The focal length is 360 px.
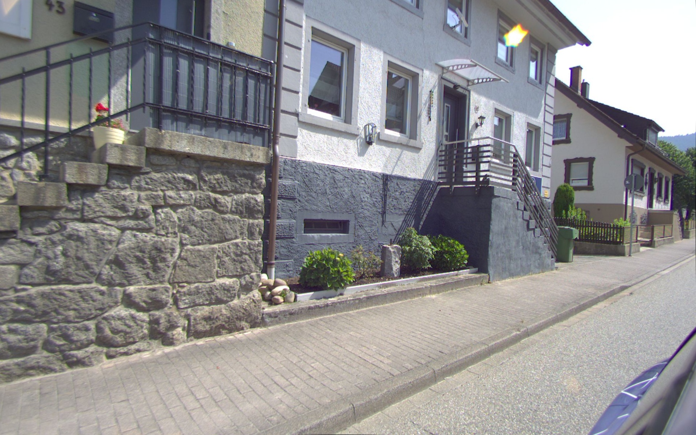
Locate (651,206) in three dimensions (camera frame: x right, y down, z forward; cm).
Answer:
(1735, -39, 2029)

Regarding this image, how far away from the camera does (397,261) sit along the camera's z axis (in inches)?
276

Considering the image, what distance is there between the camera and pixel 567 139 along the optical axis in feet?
63.4

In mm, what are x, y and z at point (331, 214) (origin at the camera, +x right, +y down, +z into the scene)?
(-205, 18, 6113)

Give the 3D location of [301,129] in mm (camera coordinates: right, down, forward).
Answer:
(-679, -1311, 5820)

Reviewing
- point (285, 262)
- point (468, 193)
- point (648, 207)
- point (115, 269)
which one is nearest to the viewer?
point (115, 269)

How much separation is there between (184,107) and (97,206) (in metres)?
1.14

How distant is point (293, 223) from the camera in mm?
5673

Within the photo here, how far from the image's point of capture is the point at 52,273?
2845 millimetres

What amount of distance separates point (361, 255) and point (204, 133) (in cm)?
320

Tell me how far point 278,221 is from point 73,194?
2841mm

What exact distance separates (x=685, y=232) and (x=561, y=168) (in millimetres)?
9383

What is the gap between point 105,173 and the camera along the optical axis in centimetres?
303

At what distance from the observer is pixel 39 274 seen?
281 cm

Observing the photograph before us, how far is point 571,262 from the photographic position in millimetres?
10268

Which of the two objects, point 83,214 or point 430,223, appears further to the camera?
point 430,223

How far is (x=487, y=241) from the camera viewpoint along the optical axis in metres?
7.19

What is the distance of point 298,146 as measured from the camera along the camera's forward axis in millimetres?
5723

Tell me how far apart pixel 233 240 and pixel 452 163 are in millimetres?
5377

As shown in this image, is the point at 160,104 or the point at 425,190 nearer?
the point at 160,104

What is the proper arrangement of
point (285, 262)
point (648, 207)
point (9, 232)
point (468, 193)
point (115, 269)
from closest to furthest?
point (9, 232), point (115, 269), point (285, 262), point (468, 193), point (648, 207)

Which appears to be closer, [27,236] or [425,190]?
[27,236]

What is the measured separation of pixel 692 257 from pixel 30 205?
745 inches
